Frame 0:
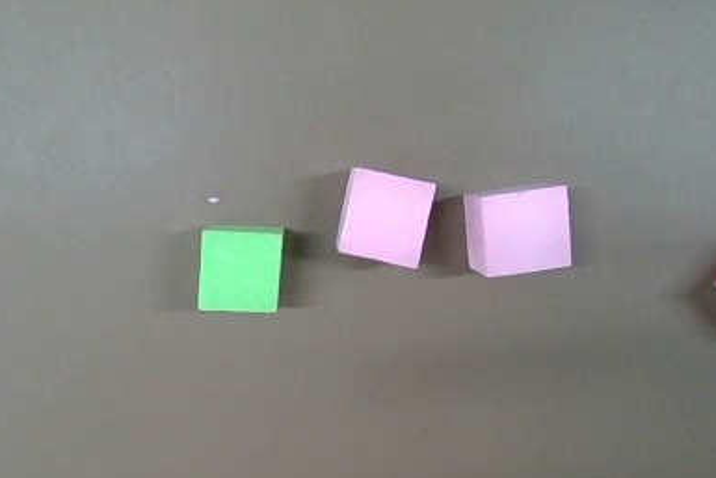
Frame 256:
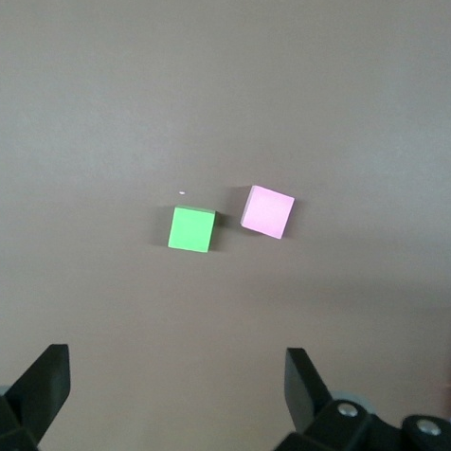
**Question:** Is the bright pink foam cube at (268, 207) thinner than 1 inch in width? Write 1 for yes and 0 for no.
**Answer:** 0

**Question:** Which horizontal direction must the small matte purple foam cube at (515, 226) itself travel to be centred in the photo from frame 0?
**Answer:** Left.

